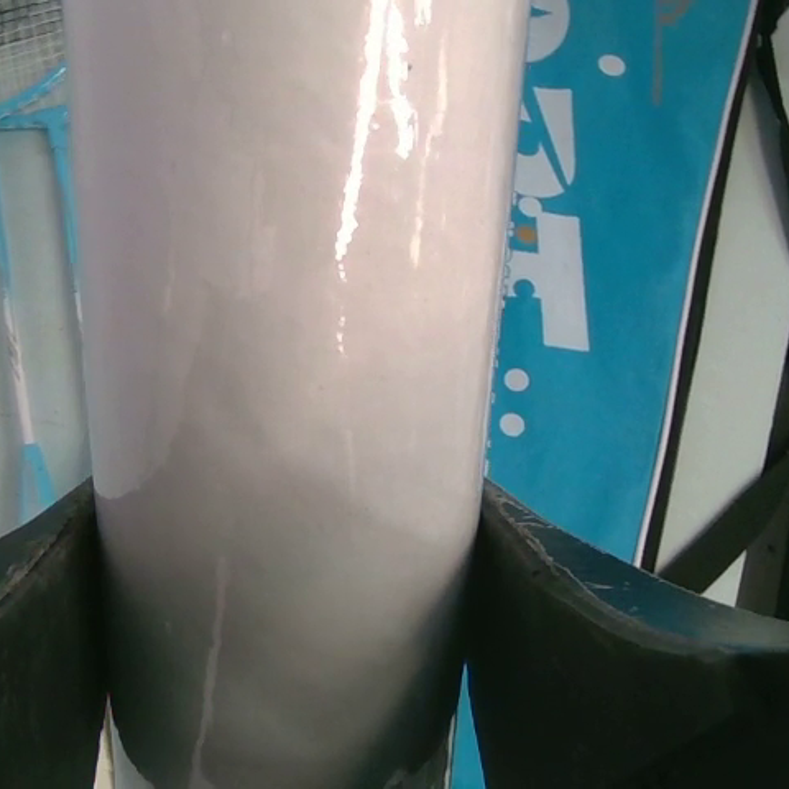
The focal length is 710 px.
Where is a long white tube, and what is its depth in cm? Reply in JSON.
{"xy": [296, 127], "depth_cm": 7.8}
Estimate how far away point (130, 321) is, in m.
0.090
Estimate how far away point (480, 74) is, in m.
0.083
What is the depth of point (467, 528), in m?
0.105
